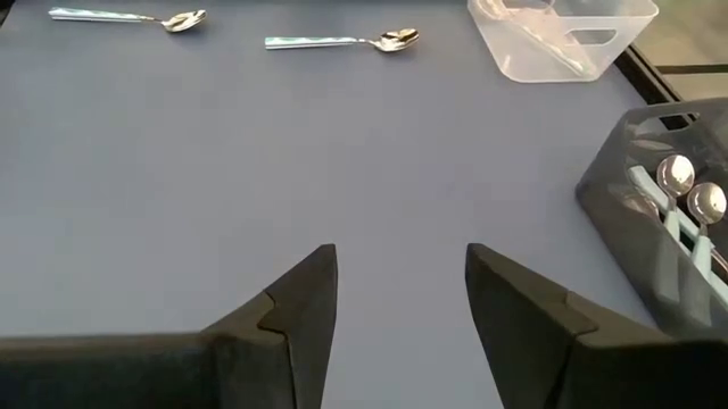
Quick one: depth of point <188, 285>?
Roughly 268 mm.
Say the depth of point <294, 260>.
Roughly 284 mm.
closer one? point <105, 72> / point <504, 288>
Point <504, 288>.
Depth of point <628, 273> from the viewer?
Roughly 295 mm.
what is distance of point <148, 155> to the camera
Roughly 334 mm.
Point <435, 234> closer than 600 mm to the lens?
Yes.
